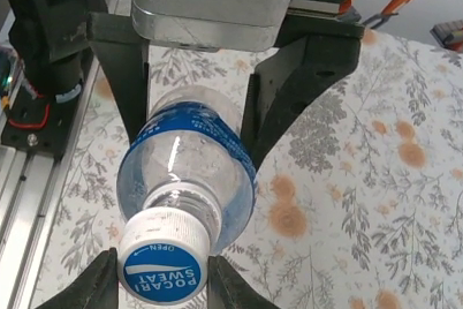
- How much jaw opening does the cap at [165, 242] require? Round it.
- 3 cm
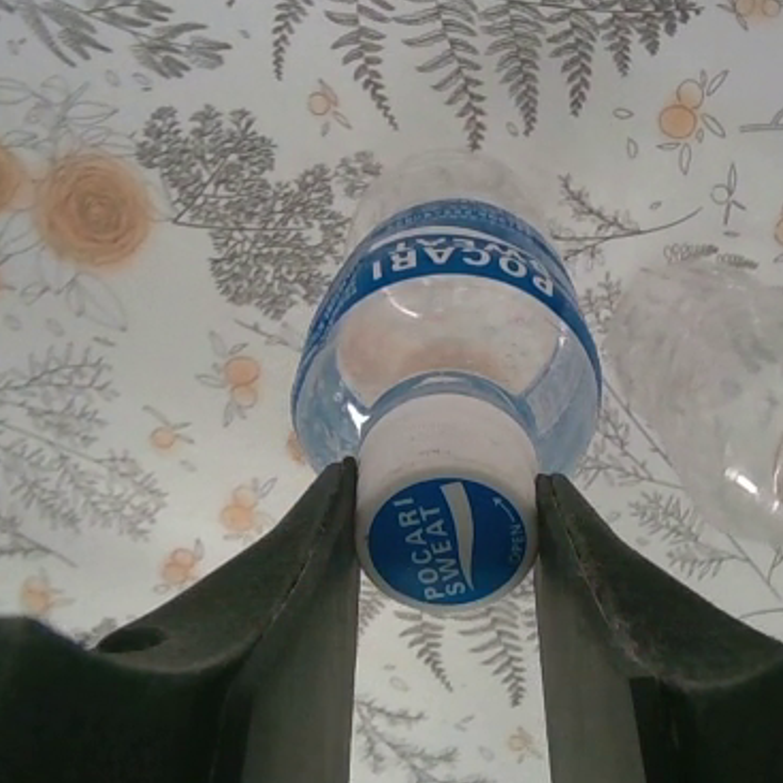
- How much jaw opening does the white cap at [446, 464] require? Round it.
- 3 cm
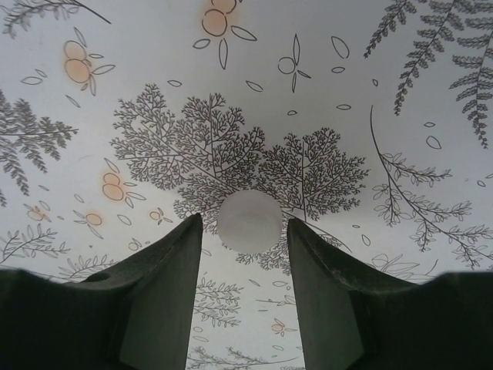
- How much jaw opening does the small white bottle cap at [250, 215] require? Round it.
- 3 cm
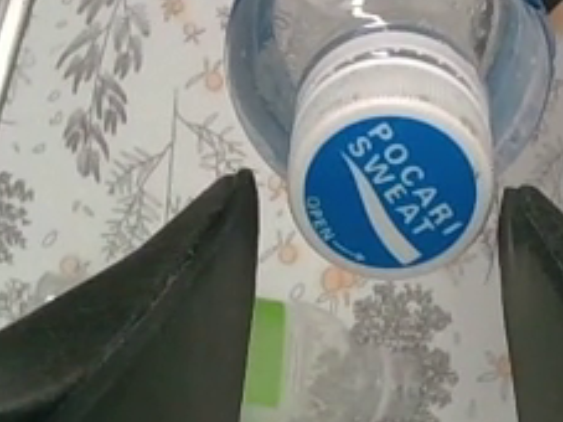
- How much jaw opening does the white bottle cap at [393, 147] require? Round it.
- 3 cm
